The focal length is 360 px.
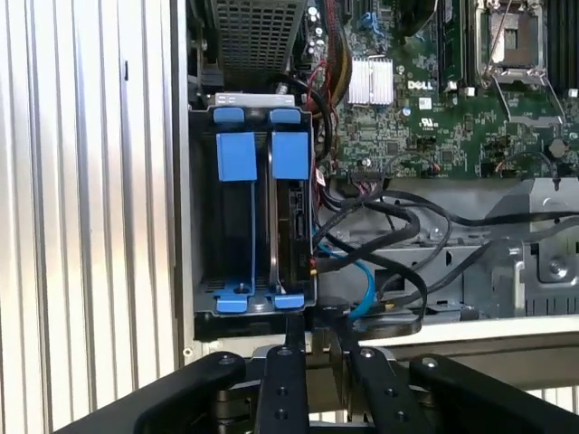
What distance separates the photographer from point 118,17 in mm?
336

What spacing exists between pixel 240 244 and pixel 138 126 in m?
0.148

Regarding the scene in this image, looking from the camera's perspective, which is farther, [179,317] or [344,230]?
[344,230]

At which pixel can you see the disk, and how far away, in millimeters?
[291,225], 206 millimeters

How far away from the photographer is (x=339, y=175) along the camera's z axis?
345mm

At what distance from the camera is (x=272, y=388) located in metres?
0.085

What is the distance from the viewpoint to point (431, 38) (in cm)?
35.6

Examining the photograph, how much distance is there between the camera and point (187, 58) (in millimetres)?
206

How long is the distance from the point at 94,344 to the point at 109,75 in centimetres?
25.2

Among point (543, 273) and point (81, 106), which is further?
point (81, 106)

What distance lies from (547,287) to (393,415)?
0.285m

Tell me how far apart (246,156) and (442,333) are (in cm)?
14.9

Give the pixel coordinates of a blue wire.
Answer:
(369, 292)

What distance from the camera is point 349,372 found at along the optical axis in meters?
0.102

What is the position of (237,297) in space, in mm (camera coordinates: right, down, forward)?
(-29, 42, 200)

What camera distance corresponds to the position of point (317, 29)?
33.7cm

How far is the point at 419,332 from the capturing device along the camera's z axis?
0.198 meters

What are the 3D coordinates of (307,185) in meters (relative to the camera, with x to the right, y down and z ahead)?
(0.011, -0.021, 0.208)
